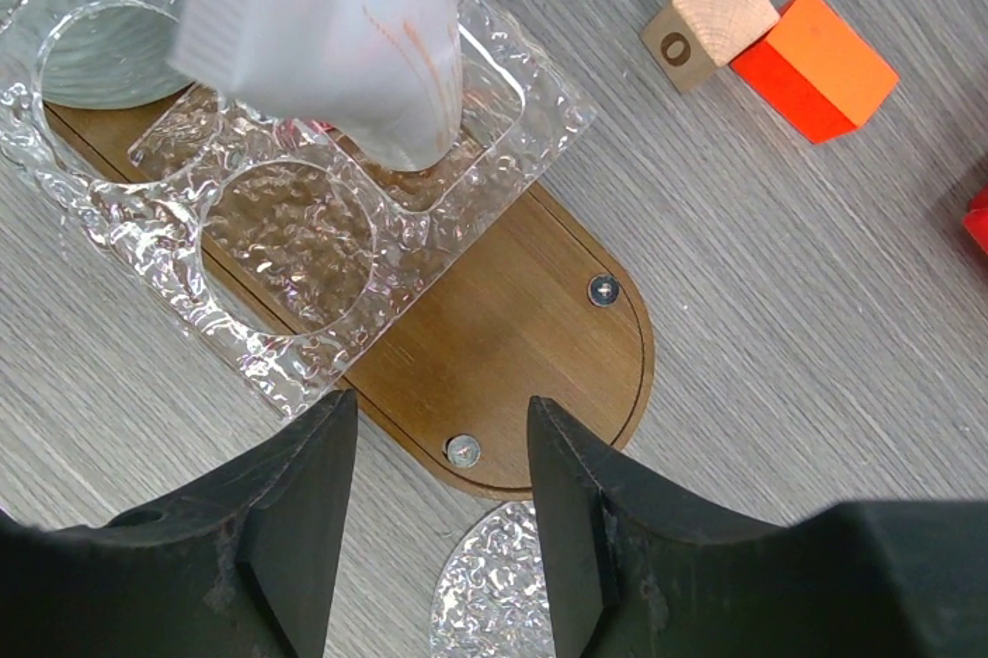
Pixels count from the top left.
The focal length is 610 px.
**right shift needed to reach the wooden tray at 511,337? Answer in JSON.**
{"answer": true}

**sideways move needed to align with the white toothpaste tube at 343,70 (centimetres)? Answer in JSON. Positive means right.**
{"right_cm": -0.8}

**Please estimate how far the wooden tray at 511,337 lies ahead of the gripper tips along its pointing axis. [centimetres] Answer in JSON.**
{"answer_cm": 5.6}

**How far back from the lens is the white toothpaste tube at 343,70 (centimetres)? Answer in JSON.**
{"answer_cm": 6.5}

